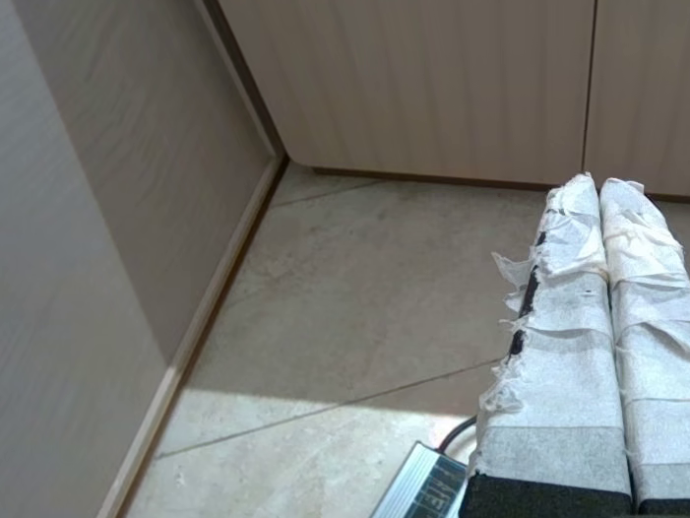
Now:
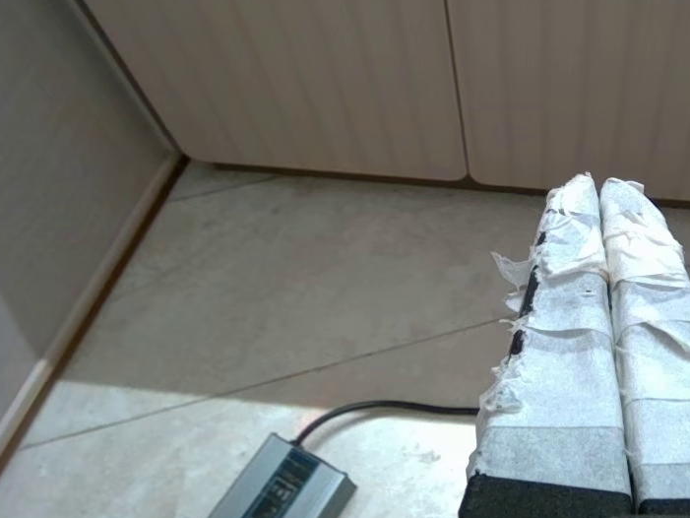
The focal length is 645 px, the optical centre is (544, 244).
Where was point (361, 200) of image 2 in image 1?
[466, 205]
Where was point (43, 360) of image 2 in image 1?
[172, 368]
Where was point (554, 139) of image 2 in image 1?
[677, 144]
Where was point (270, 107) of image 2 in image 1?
[390, 112]
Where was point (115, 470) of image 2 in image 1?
[254, 479]
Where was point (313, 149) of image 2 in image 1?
[425, 154]
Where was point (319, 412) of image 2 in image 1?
[453, 419]
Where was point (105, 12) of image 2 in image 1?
[241, 17]
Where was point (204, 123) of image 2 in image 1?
[318, 128]
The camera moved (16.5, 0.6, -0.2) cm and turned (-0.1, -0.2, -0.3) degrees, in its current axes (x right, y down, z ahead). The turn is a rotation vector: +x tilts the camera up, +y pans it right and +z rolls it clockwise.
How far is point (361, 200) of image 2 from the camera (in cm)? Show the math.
Same point in image 1: (466, 205)
Lens distortion: small
Without the rotation = (466, 205) rotated by (0.1, 0.2, 0.3) degrees = (468, 203)
Parallax in x = 468 - 361 = 107 px
Pixels from centre = 468 - 544 = -76 px
Depth = (focal length * move right - pixels from centre * move ahead) / parallax = (645 * 16.5 - (-76) * (-0.2)) / 107 = (10642.5 - 15.2) / 107 = 10627.3 / 107 = 99.3 cm
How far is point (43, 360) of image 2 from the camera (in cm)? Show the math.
Same point in image 1: (172, 368)
Lens distortion: small
Without the rotation = (172, 368) rotated by (0.1, 0.2, 0.3) degrees = (174, 365)
Parallax in x = 174 - 43 = 131 px
Pixels from centre = 174 - 544 = -370 px
Depth = (focal length * move right - pixels from centre * move ahead) / parallax = (645 * 16.5 - (-370) * (-0.2)) / 131 = (10642.5 - 74) / 131 = 10568.5 / 131 = 80.7 cm
